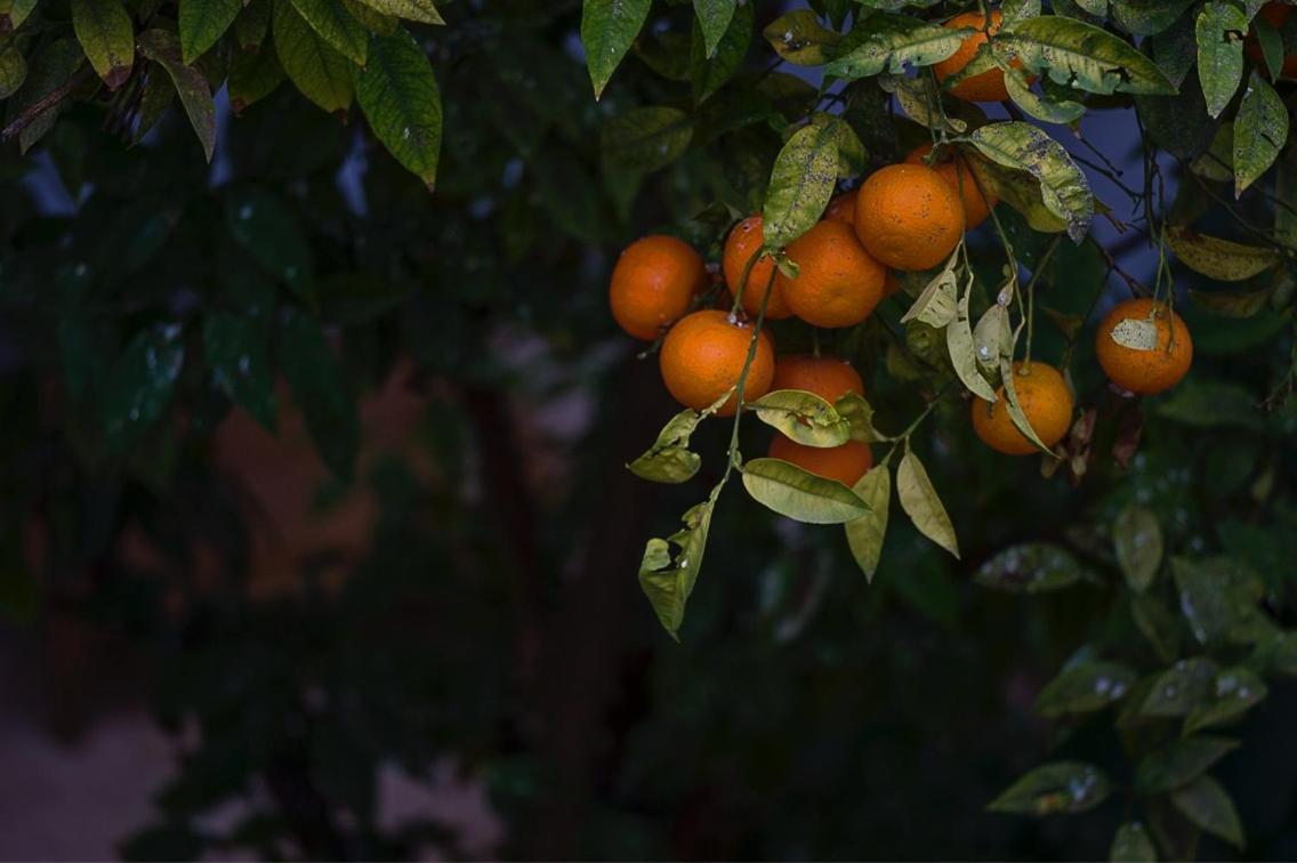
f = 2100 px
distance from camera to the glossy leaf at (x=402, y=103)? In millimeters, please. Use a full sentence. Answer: The camera is separated from the glossy leaf at (x=402, y=103) by 1334 millimeters.
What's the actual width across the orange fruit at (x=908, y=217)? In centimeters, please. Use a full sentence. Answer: The span of the orange fruit at (x=908, y=217) from edge to edge is 6.6 centimeters.
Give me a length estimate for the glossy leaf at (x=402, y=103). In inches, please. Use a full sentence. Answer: Based on the photo, the length of the glossy leaf at (x=402, y=103) is estimated at 4.0 inches.
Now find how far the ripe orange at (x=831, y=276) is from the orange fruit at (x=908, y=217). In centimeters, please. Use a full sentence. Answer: The orange fruit at (x=908, y=217) and the ripe orange at (x=831, y=276) sit about 6.3 centimeters from each other.
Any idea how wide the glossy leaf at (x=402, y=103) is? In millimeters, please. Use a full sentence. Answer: Width-wise, the glossy leaf at (x=402, y=103) comes in at 50 millimeters.
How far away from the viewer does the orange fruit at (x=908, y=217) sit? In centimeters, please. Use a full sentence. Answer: The distance between the lens and the orange fruit at (x=908, y=217) is 123.9 centimeters.
